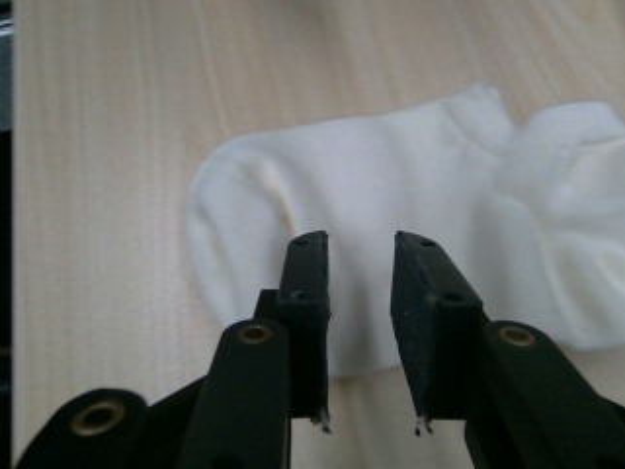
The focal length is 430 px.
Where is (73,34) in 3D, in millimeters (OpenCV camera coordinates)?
(-103, -87, 184)

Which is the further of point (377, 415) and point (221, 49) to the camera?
point (221, 49)

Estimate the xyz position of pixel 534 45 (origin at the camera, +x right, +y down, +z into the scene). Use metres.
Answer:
(0.088, -0.075, 0.167)

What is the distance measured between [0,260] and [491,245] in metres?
0.271

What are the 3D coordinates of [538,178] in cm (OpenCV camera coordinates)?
(7.4, -1.8, 13.8)

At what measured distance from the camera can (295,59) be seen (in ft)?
0.565

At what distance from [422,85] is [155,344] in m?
0.136

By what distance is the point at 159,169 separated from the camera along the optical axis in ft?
0.524

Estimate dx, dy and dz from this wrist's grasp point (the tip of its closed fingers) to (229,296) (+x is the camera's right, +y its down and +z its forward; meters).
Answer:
(-0.035, 0.012, 0.017)

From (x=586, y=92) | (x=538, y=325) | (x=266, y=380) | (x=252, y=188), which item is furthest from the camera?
(x=586, y=92)

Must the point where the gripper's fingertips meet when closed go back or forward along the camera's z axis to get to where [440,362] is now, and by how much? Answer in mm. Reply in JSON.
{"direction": "back", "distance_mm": 40}

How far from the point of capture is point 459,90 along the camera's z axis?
16.2cm

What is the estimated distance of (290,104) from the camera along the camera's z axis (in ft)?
0.542

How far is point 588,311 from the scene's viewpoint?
12.7 centimetres

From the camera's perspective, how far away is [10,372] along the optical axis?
25.1cm

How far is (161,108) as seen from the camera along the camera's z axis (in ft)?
0.553

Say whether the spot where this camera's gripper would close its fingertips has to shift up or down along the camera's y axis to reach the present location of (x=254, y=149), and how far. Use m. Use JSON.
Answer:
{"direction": "up", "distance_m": 0.037}

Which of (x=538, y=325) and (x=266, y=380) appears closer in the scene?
(x=266, y=380)

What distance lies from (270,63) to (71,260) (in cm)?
10.6

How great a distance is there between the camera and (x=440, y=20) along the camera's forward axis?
17.4 centimetres

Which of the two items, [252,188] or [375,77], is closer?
[252,188]

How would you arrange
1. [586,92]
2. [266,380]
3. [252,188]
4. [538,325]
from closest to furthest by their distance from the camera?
[266,380]
[538,325]
[252,188]
[586,92]

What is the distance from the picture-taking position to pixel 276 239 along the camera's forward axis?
0.421ft

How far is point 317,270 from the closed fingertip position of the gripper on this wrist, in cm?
3.2

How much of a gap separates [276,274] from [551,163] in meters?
0.098

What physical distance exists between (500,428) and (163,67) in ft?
0.571

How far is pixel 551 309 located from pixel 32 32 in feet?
0.754
